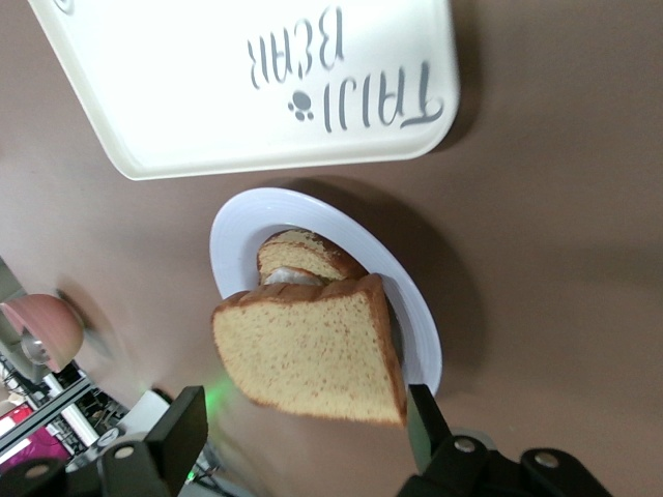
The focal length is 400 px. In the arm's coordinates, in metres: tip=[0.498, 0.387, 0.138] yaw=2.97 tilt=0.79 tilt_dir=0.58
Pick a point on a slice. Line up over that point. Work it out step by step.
Slice: pixel (307, 349)
Spot straight below the gripper: (443, 239)
Error right in the image ≈ -0.060 m
Error up in the image ≈ -0.077 m
Image right, in the arm's axes = (cos(yaw), sin(yaw)) = (cos(2.97), sin(2.97)) = (-0.985, 0.171)
Image up, in the arm's axes = (-sin(yaw), cos(yaw)) = (-0.171, -0.985)
Move = error right * image right + error up * image up = -0.060 * (-0.985, 0.171) + (-0.077) * (-0.171, -0.985) = (0.072, 0.066) m
Target = tip + move = (0.498, 0.387) + (0.072, 0.066) = (0.570, 0.453) m
Distance to move = sqrt(0.072^2 + 0.066^2) = 0.098 m
Lined up before the move (within 0.02 m)? 0.098 >= 0.02, so no
